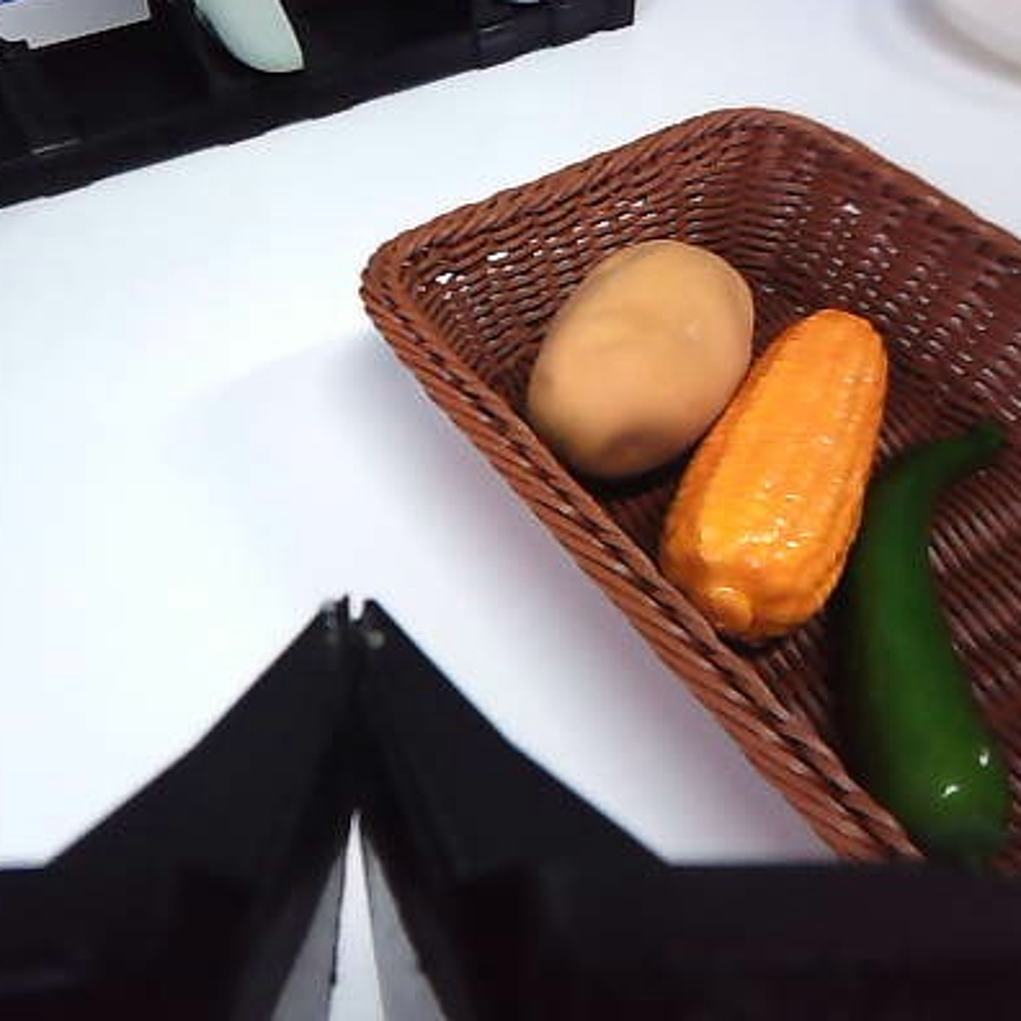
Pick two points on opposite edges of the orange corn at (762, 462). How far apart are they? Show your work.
Real span ≈ 4.6 cm
Edge pixels: (704, 439), (862, 502)
Span in pixels = √((862 - 704)² + (502 - 439)²) = 170 px
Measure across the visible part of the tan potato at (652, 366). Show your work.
Real span ≈ 5.8 cm
Edge pixels: (563, 302), (720, 415)
Span in pixels = √((720 - 563)² + (415 - 302)²) = 193 px
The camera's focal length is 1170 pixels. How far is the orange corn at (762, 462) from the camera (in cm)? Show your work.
Distance from the camera = focal length · real span / span in pixels = 1170 · 4.6 / 170 = 31.7 cm
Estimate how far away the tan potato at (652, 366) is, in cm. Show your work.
Distance from the camera = focal length · real span / span in pixels = 1170 · 5.8 / 193 = 35.2 cm
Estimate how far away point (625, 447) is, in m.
0.349
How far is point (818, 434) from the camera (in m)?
0.334
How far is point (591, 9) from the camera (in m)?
0.628
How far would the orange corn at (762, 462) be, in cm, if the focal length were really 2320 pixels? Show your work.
Distance from the camera = focal length · real span / span in pixels = 2320 · 4.6 / 170 = 62.8 cm
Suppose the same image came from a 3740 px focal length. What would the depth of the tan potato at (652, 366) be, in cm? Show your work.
Distance from the camera = focal length · real span / span in pixels = 3740 · 5.8 / 193 = 112.4 cm
